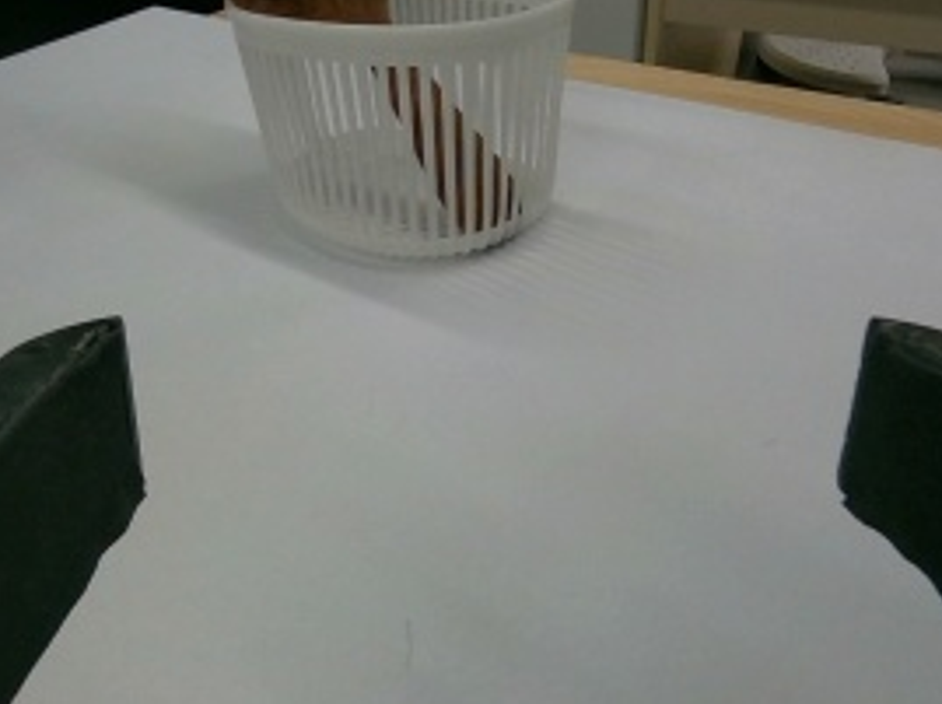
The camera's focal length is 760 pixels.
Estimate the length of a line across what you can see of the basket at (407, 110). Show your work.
Actual span ≈ 12.5 cm
Opposite edges: (271, 157), (569, 35)
Apparent span = sqrt((569 - 271)^2 + (157 - 35)^2) = 322 px
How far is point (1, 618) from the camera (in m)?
0.064
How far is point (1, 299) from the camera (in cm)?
30.9
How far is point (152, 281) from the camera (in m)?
0.312
